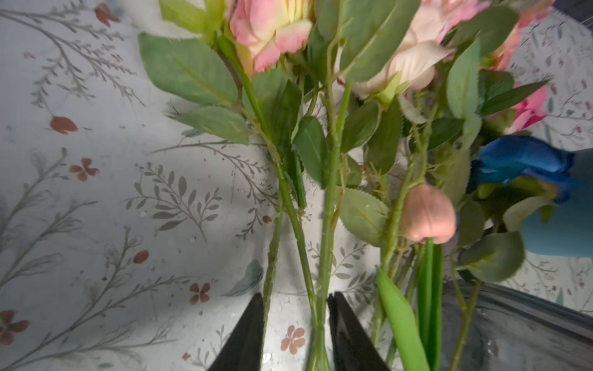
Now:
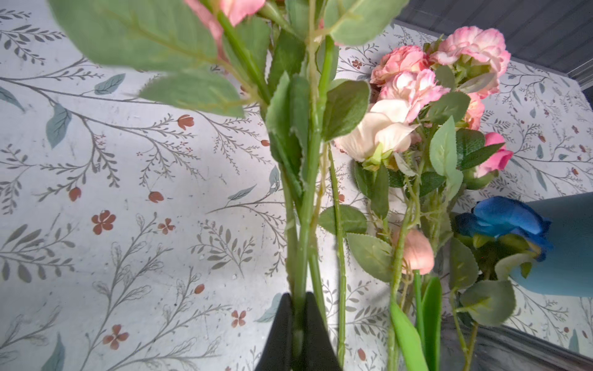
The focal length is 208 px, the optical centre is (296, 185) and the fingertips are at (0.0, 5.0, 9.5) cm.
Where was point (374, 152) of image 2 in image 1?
[387, 85]
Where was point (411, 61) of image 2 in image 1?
out of view
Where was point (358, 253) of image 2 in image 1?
[347, 211]
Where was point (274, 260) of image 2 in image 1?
[249, 219]
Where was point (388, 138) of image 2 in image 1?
[407, 65]
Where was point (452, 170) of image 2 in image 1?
[471, 113]
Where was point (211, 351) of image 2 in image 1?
[162, 336]
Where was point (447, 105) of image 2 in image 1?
[481, 27]
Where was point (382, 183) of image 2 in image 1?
[390, 129]
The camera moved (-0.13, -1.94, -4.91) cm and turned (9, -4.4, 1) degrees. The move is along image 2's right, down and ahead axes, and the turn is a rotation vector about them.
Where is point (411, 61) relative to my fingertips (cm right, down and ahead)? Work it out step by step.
Match in image 1: out of view, so can't triangulate
Estimated depth ≈ 23.4 cm
Right of the camera ≈ 13.0 cm
Down from the camera ≈ -13.1 cm
Offset = (right, down, depth) - fingertips = (13.0, -13.1, 23.4) - (0.0, 5.0, 9.5) = (13.0, -18.1, 13.9) cm
Between the fingers? no
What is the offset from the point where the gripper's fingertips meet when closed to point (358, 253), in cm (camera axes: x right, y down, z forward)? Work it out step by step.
Match in image 1: (347, 211)
Lens distortion: small
With the camera's turn undone = (347, 211) rotated by (-9, 4.4, -1) degrees = (367, 245)
Parallax in x = 367 - 358 = 9 px, too small to triangulate
Estimated depth ≈ 19.8 cm
Right of the camera ≈ 5.9 cm
Down from the camera ≈ 6.0 cm
Offset = (right, down, depth) - fingertips = (5.9, 6.0, 19.8) - (0.0, 5.0, 9.5) = (5.9, 1.0, 10.3) cm
Between the fingers? no
